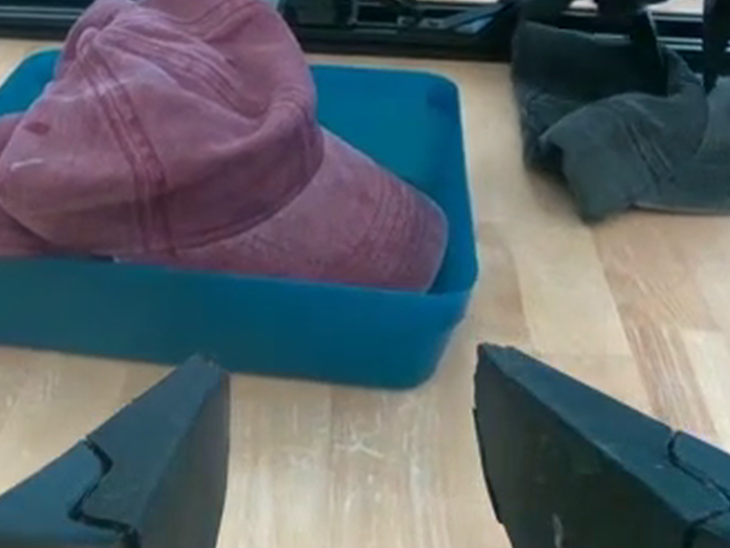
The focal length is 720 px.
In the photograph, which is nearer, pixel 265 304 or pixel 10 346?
pixel 265 304

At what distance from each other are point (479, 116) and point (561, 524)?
453 mm

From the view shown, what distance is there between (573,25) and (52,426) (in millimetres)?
505

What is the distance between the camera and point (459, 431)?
1.041 ft

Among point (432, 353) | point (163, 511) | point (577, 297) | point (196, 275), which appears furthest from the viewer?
point (577, 297)

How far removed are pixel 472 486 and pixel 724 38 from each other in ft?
1.058

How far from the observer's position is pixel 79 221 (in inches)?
10.39

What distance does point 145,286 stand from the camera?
28.4cm

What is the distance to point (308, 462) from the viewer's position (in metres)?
0.298

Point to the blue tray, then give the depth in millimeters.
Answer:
[230,312], 294 millimeters

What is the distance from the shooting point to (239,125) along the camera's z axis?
289mm

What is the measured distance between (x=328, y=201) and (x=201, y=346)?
3.35 inches

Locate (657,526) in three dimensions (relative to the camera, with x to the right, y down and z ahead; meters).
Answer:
(0.025, 0.022, 0.066)

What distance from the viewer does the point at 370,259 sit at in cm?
32.5

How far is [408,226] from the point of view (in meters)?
0.342

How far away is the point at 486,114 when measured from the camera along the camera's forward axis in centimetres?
51.4

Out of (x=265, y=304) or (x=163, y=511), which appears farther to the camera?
(x=265, y=304)

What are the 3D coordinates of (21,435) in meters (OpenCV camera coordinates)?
(-0.146, 0.069, 0.293)
